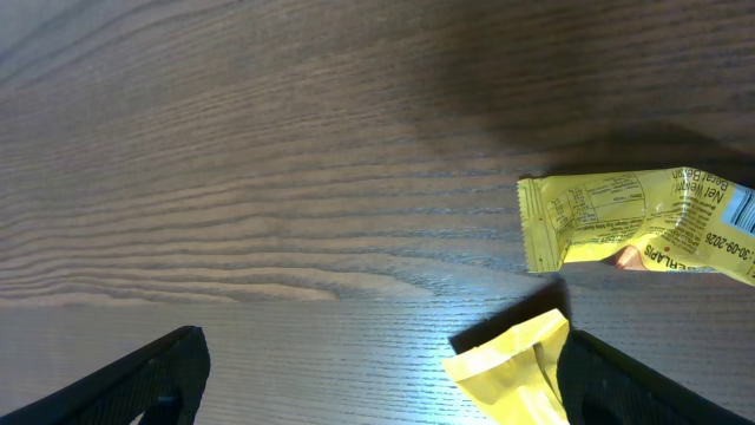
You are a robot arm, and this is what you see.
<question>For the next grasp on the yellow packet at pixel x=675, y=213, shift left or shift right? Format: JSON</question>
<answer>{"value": "right"}</answer>
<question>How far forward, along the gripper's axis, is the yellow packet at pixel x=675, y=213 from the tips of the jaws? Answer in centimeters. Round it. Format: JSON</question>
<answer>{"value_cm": 6}</answer>
